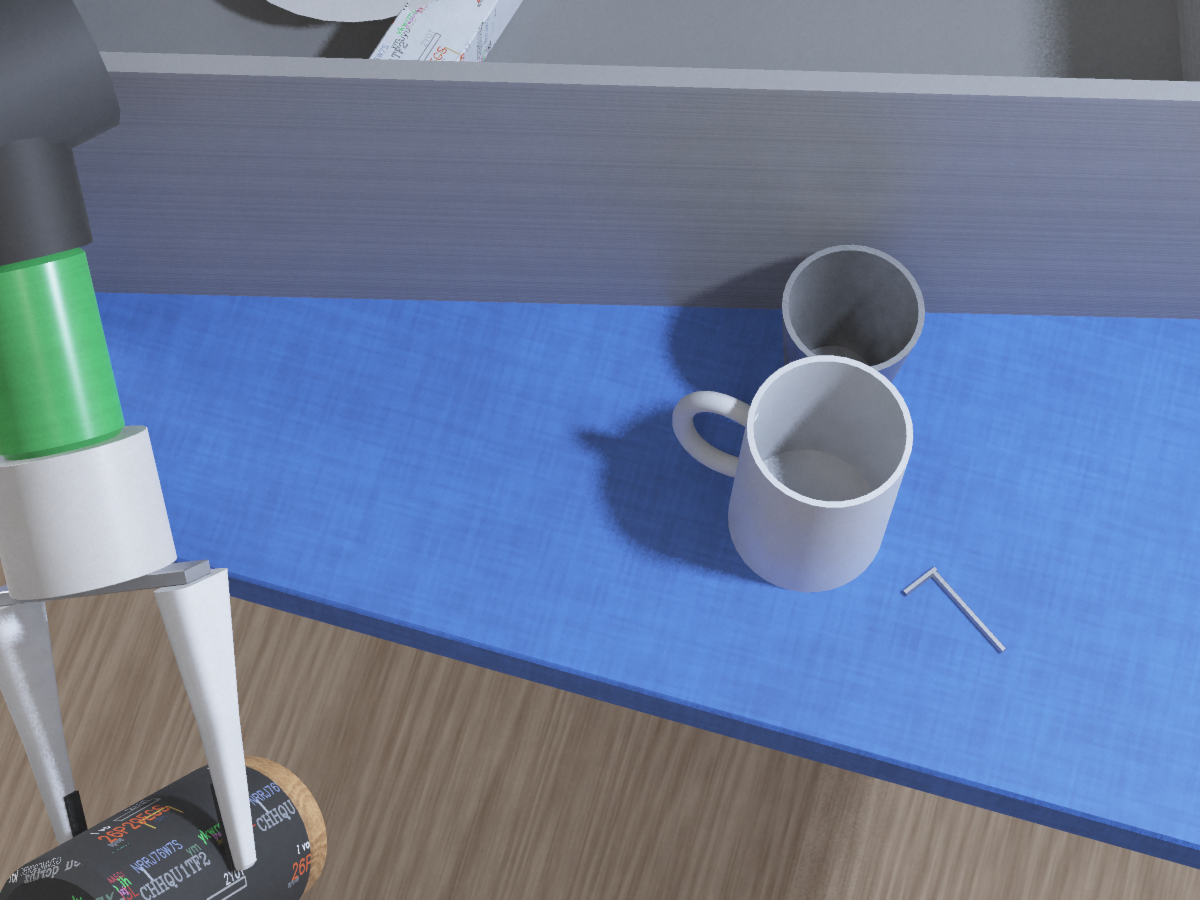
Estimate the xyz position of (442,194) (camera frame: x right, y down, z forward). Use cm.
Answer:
(-7.4, -12.0, 159.1)

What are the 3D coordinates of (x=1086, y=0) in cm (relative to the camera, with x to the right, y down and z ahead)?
(25.7, -23.7, 178.1)

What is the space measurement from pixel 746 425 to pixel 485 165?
0.560 ft

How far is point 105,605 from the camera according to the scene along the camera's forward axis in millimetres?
2358

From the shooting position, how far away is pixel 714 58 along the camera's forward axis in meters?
1.756

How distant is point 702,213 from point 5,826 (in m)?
0.897

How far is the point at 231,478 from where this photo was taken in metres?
1.650

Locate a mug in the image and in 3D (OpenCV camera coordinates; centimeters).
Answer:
(815, 454), at (10.6, 0.2, 166.6)

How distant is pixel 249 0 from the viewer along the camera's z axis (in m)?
1.756

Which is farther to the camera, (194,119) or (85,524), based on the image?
(194,119)

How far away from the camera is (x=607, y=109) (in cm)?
151.7

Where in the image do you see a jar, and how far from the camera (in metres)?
(187,847), 1.339 metres

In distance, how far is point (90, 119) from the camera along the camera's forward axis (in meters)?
1.317

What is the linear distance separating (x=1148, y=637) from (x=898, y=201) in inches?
9.73

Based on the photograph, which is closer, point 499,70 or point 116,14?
point 499,70

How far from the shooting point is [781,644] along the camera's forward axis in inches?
64.14

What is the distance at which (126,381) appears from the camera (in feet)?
5.474

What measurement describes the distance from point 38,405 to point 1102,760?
1.873ft

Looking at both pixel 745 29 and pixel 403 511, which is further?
pixel 745 29
